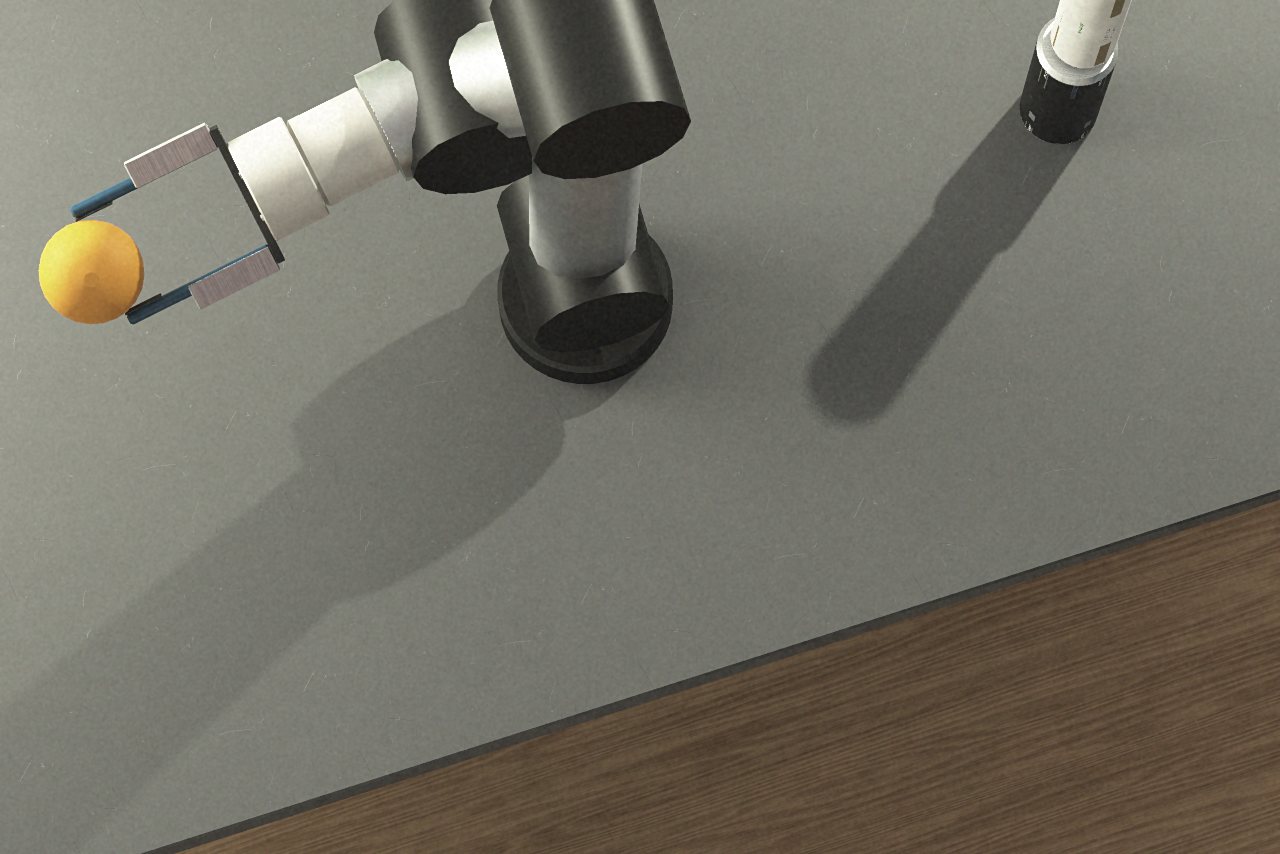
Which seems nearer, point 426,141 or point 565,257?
point 426,141

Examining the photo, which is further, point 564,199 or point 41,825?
point 41,825

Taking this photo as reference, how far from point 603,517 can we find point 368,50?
0.465 m

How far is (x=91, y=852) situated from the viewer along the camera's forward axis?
2182 millimetres

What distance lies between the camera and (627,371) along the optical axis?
2296 millimetres

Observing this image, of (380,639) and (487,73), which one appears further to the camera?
(380,639)

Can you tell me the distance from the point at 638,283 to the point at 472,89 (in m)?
0.279

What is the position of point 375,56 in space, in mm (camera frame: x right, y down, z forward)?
(-226, -317, 2400)

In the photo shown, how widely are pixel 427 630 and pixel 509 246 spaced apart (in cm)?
31.3

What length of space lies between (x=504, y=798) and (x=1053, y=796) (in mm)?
607

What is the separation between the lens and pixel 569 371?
2.274 metres

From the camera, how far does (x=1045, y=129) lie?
2.344m

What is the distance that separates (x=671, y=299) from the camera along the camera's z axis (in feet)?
7.521

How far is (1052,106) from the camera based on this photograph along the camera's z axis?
2.302 meters

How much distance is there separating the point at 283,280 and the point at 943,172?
56.1 centimetres

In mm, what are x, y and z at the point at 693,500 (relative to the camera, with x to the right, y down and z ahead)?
(43, 59, 2270)

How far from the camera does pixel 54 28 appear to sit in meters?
2.410

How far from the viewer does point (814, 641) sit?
7.333 ft

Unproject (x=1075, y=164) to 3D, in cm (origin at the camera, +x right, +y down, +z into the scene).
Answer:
(36.7, -22.1, 236.3)

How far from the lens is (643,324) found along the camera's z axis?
2.235 meters

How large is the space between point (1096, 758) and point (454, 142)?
4.693 ft
